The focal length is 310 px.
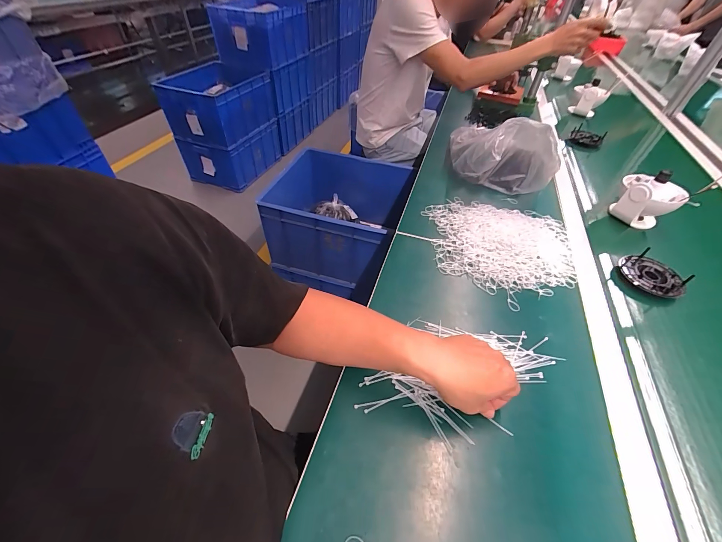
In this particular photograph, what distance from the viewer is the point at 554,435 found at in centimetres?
38.1

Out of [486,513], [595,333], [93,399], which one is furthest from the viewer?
[595,333]

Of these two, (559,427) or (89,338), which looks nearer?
(89,338)

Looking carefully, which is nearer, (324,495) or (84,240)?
(84,240)

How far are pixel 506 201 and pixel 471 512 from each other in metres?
0.647

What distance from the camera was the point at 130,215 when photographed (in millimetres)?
190

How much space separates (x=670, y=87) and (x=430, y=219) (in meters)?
2.056

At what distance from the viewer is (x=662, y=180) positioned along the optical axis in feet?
2.133

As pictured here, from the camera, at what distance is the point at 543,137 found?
658mm

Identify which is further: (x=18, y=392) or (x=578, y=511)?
(x=578, y=511)

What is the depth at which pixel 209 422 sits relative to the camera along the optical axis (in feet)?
0.735

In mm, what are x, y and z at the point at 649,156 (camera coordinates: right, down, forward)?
(1195, -473, 1274)

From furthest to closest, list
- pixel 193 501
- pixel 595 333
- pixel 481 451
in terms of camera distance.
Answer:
pixel 595 333 → pixel 481 451 → pixel 193 501

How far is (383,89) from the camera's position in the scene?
1195 mm

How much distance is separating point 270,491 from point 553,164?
715 millimetres

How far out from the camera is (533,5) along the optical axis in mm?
1041

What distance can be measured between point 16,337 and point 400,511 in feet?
1.146

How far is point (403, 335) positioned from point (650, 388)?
374 mm

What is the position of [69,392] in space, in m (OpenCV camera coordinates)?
(-0.142, 0.059, 0.150)

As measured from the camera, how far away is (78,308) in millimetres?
159

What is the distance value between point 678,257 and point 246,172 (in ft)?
6.815

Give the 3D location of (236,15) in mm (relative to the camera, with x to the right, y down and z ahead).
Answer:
(-705, -1447, 1746)

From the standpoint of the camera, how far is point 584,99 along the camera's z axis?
3.672 feet
